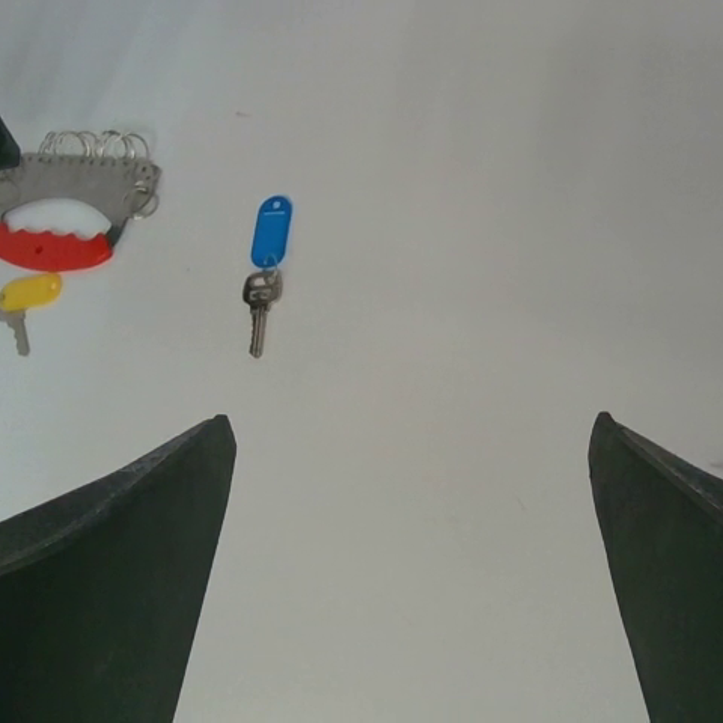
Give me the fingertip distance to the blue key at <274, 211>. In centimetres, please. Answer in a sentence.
Measured at the fingertips, my distance to the blue key at <274, 211> is 28.7 centimeters.
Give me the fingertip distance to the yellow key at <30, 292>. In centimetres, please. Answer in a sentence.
Measured at the fingertips, my distance to the yellow key at <30, 292> is 39.6 centimeters.
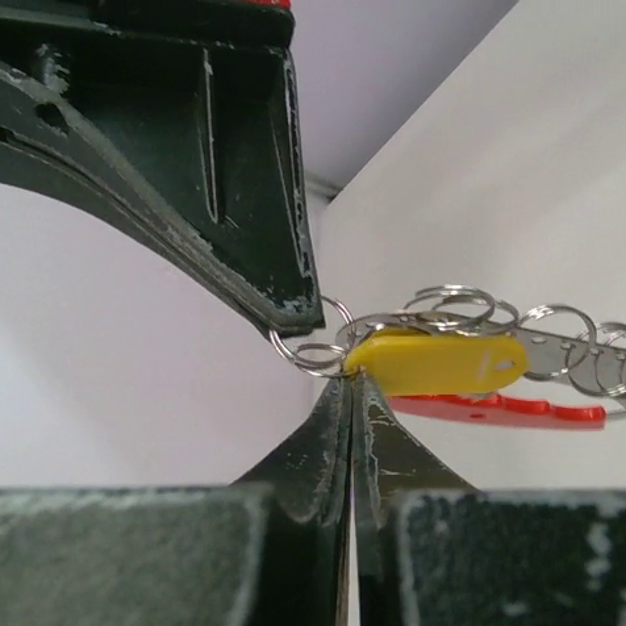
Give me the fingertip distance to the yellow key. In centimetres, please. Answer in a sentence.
Measured at the fingertips, my distance to the yellow key is 1.8 centimeters.
